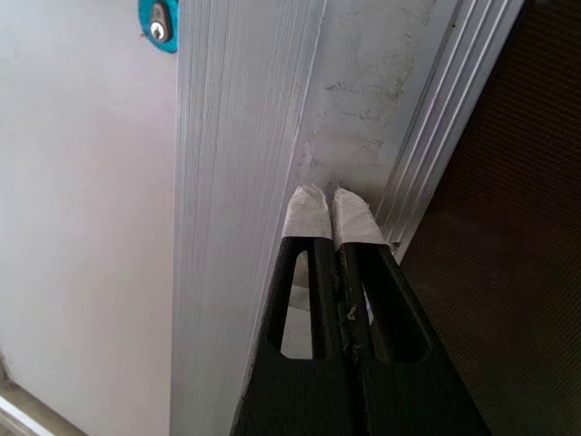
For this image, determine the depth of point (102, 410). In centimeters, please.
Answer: 95.8 cm
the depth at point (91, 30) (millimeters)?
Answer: 418 mm
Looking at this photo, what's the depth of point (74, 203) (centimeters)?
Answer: 58.1 cm
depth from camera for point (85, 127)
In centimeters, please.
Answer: 49.4 cm
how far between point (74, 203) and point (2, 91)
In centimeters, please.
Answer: 13.9 cm
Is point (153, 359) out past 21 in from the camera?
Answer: yes
